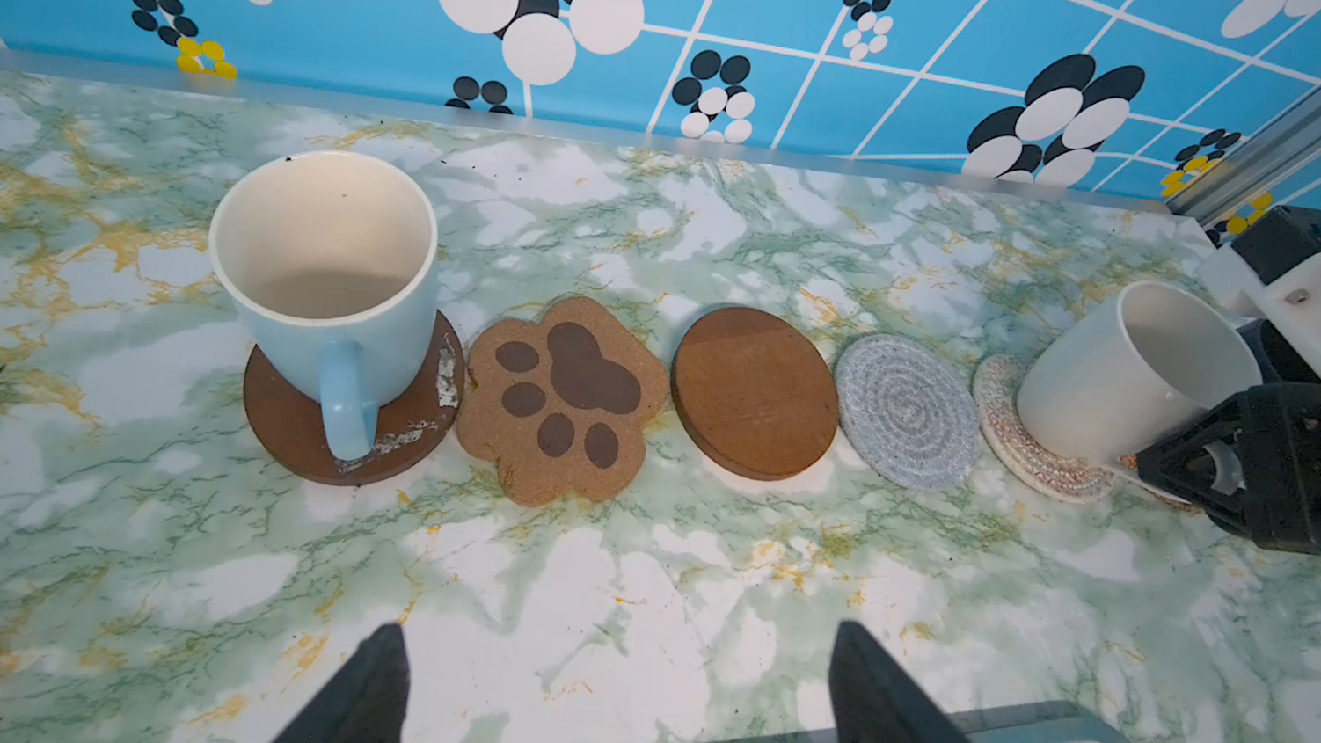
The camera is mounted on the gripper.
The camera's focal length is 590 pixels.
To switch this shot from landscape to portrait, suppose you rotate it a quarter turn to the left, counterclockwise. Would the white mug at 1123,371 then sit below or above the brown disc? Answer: above
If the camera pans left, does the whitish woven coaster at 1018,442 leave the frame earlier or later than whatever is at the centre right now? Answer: earlier
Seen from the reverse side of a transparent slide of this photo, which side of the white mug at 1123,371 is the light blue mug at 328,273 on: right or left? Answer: right
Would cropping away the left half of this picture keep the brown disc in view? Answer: no
